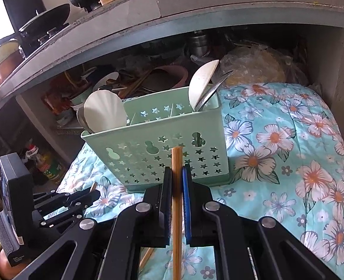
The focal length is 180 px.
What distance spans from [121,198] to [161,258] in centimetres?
13.3

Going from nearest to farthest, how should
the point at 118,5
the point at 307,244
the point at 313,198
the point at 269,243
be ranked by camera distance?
the point at 269,243 < the point at 307,244 < the point at 313,198 < the point at 118,5

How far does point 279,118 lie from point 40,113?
3.775 feet

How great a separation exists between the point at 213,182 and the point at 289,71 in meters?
0.455

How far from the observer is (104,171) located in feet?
1.169

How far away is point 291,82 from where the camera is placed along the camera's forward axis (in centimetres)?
45.9

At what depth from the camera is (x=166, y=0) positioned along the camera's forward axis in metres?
0.249

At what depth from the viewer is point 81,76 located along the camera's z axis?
1.069 metres

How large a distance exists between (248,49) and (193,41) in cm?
35.2

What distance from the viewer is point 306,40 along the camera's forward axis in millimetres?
427

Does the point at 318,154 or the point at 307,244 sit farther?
the point at 318,154

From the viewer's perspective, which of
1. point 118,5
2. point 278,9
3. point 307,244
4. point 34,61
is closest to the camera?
point 307,244

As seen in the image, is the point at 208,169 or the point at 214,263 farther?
the point at 208,169

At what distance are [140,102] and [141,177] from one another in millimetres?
114

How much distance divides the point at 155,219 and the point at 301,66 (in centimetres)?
66.2

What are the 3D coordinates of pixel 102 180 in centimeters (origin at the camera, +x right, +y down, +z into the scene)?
(-13.9, 8.2, 34.1)

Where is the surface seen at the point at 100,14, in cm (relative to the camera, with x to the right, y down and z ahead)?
(-15.4, -25.9, 29.4)

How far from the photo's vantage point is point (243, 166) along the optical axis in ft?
0.896

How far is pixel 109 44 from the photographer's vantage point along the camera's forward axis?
0.385 meters

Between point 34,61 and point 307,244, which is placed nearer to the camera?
point 307,244

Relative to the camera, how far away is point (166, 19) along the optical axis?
277 mm

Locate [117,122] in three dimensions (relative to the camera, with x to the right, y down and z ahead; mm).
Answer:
(-87, -27, 278)

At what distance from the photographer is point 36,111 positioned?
0.844 metres
